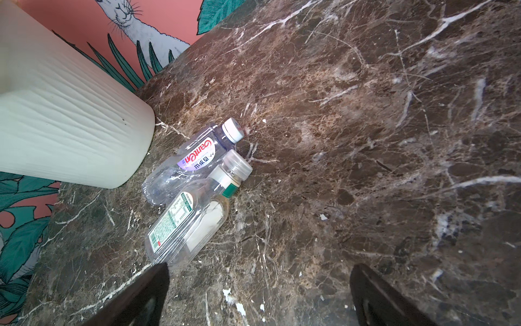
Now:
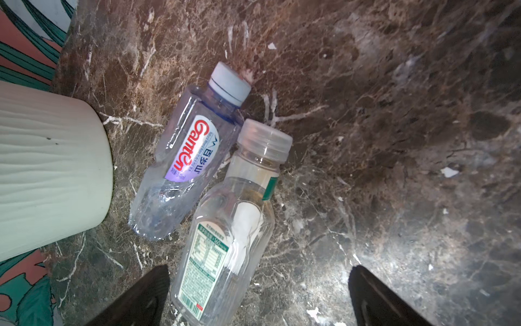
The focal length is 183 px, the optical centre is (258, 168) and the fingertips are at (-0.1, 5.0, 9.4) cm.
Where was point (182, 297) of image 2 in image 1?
[151, 235]
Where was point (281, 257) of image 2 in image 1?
[222, 245]
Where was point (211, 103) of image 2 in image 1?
[218, 135]
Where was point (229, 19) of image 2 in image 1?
[250, 99]
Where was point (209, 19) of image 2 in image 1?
[240, 95]
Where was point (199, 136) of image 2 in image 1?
[205, 148]
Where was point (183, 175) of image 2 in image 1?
[187, 166]
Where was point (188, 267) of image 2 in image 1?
[164, 216]
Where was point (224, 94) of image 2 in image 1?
[226, 133]
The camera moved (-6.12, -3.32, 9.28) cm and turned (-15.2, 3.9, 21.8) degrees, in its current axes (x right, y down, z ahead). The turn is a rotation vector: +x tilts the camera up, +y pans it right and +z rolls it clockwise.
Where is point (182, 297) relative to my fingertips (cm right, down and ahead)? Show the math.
Same point in image 1: (151, 235)
Lens distortion: small
With the camera's turn undone = (151, 235) rotated by (15.2, -3.9, -21.8) degrees = (167, 221)
Parallax in y = 221 - 297 = -76 px
Pixels from centre = 221 - 168 = 53 px
Depth = (focal length * move down - pixels from centre * move ahead) / parallax = (183 * (-3.32) - 53 * 9.28) / (-76) = (-607.56 - 491.84) / (-76) = -1099.4 / (-76) = 14.5 cm
Right of the camera: about -6.0 cm
Down from the camera: about 9.5 cm
From the fingertips = (right, down, depth) - fingertips = (-6.0, 9.5, 14.5) - (-0.1, 5.0, 9.4) = (-5.9, 4.5, 5.1) cm
Is that point where the fingertips would close? no
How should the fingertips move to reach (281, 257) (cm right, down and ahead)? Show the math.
Same point in image 1: (222, 245)
Lens distortion: small
With the camera's turn undone = (222, 245) rotated by (15.2, -3.9, -21.8) degrees = (233, 203)
Parallax in y = 203 - 257 = -54 px
Pixels from centre = 203 - 168 = 35 px
Depth = (focal length * move down - pixels from centre * move ahead) / parallax = (183 * (-3.32) - 35 * 9.28) / (-54) = (-607.56 - 324.8) / (-54) = -932.36 / (-54) = 17.3 cm
Right of the camera: about 2.1 cm
Down from the camera: about 7.9 cm
From the fingertips = (right, down, depth) - fingertips = (2.1, 7.9, 17.3) - (-0.1, 5.0, 9.4) = (2.2, 2.9, 7.9) cm
Is that point where the fingertips would close? no
